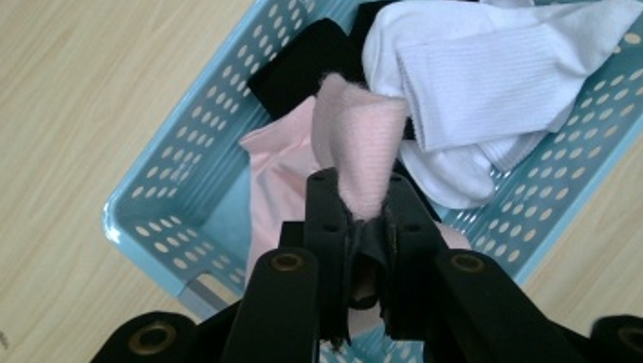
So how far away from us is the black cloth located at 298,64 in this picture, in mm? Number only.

268

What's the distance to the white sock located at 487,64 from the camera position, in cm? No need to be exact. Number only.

26

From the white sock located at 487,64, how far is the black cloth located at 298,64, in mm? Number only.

126

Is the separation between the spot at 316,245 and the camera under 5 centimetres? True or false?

false

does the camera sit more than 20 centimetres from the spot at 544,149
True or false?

true

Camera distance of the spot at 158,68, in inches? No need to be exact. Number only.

12

